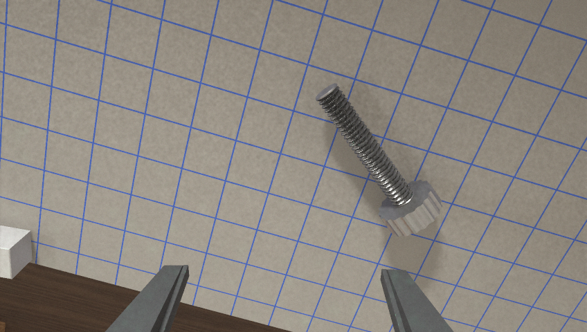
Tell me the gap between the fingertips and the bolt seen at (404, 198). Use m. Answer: Estimated at 0.132m.
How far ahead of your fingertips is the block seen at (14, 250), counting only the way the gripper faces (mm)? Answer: 121mm more.
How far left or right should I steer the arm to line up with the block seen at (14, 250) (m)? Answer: Close to 0.193m left.
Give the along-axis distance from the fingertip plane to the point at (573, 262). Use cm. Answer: Something like 12.6cm.
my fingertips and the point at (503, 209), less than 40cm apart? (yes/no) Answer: yes
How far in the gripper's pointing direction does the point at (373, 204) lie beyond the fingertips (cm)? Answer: Estimated 13.3cm.
